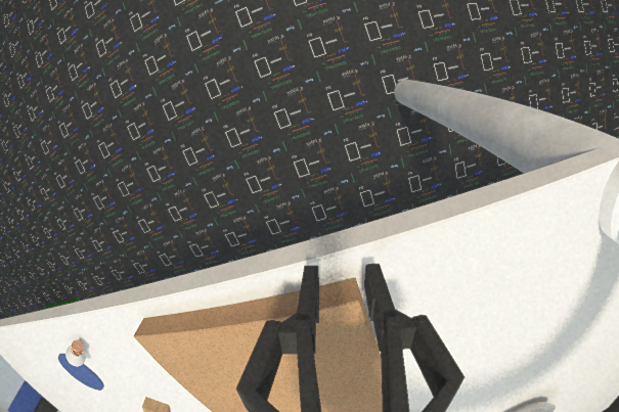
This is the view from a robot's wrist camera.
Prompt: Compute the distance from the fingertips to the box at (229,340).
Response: 10.5cm

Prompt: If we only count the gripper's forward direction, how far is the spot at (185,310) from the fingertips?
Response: 2.0cm

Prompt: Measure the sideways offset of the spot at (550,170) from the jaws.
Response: 17.1cm right

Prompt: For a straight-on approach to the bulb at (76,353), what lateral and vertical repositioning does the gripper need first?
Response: 31.2cm left, 14.3cm down

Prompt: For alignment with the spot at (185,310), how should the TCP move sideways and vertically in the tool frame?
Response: 13.0cm left, 5.9cm down

